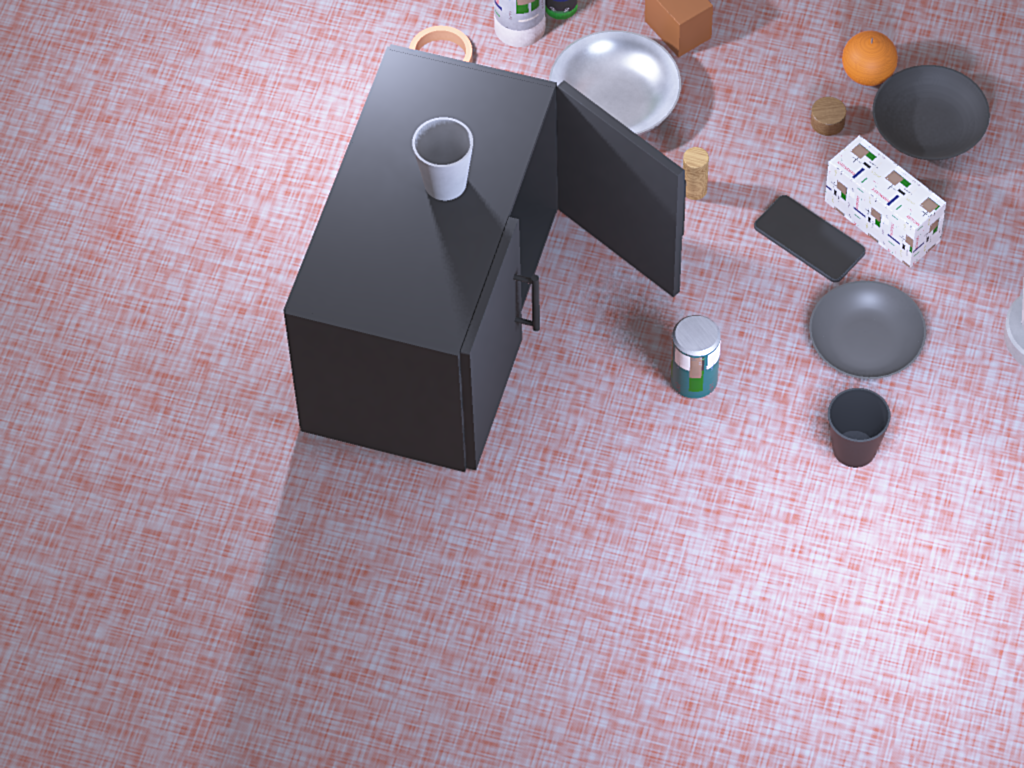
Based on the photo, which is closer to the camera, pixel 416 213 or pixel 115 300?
pixel 416 213

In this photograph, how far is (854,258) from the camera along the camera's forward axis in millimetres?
4936

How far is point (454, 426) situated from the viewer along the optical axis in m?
4.67

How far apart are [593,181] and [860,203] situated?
38.8cm

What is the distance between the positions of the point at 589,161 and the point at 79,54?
33.28 inches

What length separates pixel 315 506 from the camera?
475.0 centimetres

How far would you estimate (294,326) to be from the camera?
4575 millimetres

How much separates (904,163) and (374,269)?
2.916 feet

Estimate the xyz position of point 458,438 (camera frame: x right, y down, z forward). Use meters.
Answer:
(-0.073, 0.074, 4.698)

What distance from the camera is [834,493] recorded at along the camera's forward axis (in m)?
4.75

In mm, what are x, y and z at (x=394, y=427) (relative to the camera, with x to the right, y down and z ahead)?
(-160, 59, 4725)

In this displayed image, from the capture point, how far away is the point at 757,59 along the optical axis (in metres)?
5.13

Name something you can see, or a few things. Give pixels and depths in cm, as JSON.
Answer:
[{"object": "cylinder", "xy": [696, 172], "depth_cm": 494.3}]

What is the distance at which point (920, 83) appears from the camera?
5.08 meters

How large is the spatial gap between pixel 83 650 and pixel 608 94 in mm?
1156

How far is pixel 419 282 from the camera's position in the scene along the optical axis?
457.5 centimetres
